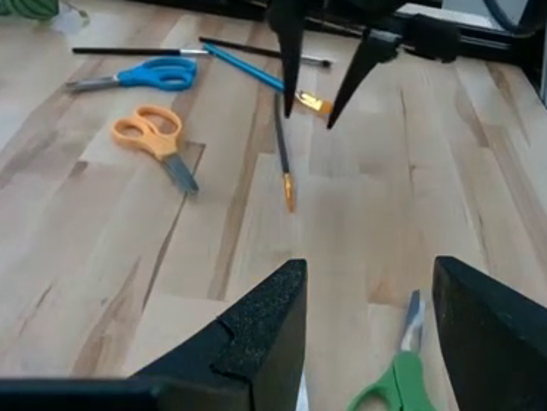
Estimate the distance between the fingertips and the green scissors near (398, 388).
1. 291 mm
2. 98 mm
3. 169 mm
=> 3
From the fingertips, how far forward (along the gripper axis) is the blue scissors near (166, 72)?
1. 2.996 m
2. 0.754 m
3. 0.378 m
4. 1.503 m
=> 3
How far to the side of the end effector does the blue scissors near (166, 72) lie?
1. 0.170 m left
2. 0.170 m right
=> 1
